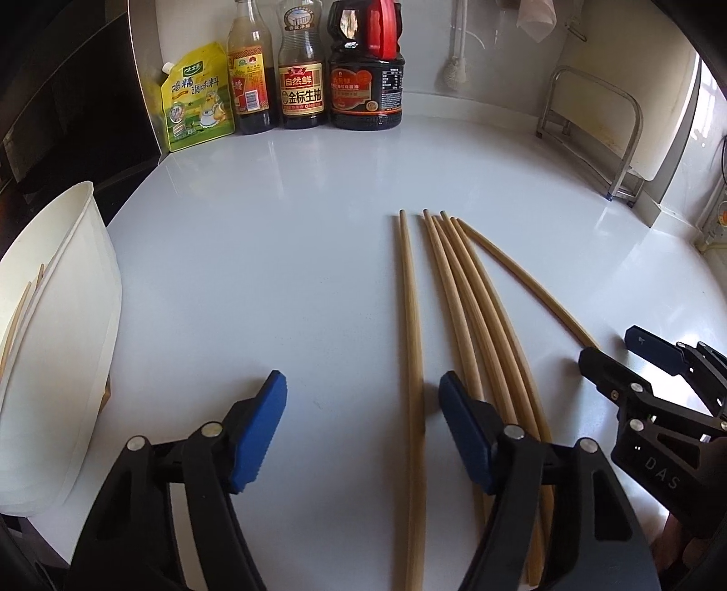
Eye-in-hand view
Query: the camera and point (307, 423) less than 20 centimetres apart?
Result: Yes.
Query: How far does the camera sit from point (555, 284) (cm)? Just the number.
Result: 16.2
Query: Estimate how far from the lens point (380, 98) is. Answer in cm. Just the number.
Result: 27.8
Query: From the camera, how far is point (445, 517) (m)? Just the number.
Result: 0.088
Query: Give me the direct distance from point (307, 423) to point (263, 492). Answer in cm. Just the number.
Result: 3.8
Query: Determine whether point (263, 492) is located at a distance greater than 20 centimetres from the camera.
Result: No.
